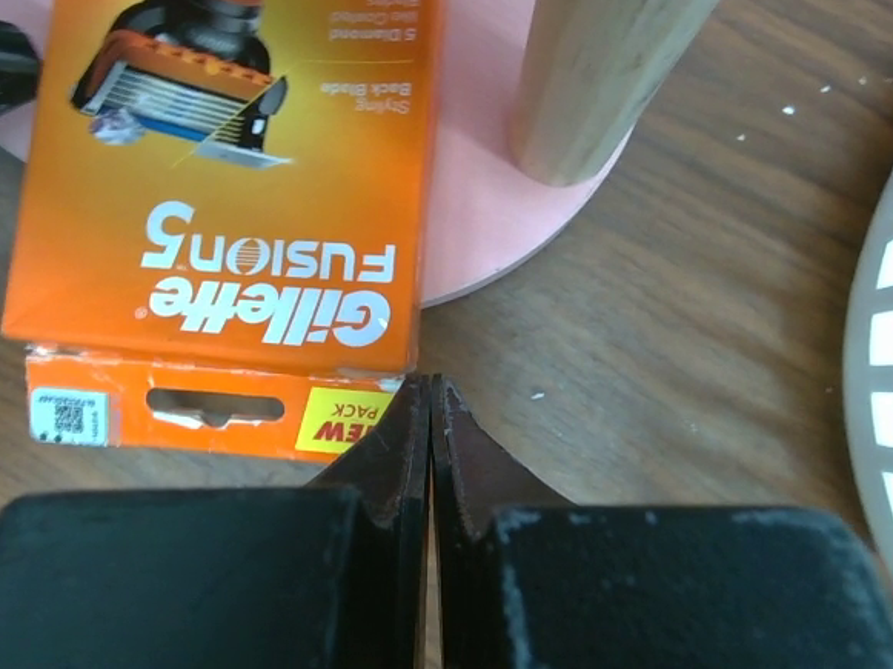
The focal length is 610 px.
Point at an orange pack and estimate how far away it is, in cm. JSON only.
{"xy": [217, 248], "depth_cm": 14.7}
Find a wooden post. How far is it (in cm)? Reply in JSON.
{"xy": [624, 2], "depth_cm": 9.4}
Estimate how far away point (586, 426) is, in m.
0.19
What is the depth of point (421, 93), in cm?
14.8
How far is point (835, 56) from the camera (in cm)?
19.9
